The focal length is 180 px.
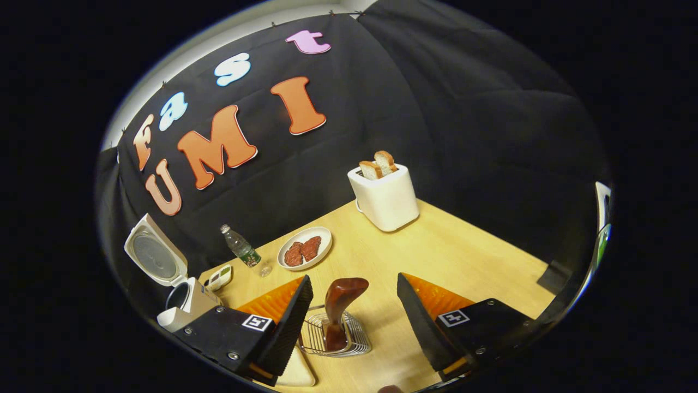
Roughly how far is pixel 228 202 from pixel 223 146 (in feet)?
0.94

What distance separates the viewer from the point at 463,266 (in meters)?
0.25

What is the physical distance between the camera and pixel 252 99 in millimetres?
531

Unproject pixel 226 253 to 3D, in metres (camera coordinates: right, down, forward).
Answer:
(-0.678, 0.331, 0.737)

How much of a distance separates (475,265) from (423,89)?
31.74 inches

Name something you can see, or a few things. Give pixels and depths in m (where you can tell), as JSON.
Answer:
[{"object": "cooker", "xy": [185, 303]}, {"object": "wooden table", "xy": [469, 256], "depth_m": 0.257}, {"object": "wire chopstick holder", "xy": [336, 336]}, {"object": "white toaster", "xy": [384, 198], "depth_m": 0.386}, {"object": "wooden spoon", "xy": [339, 308]}]

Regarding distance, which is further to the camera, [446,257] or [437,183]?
[437,183]

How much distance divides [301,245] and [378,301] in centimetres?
35.5

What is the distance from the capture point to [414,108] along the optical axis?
0.70 metres

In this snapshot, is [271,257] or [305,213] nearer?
[271,257]

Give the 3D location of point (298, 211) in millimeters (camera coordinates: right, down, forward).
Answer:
(-233, 58, 757)

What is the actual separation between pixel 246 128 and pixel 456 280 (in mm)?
852

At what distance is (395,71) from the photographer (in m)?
0.61

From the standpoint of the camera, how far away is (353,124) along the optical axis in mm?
687

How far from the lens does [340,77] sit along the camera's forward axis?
590 mm

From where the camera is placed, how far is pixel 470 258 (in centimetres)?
25.2

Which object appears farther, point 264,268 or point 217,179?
point 217,179

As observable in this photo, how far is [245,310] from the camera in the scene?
0.07 metres
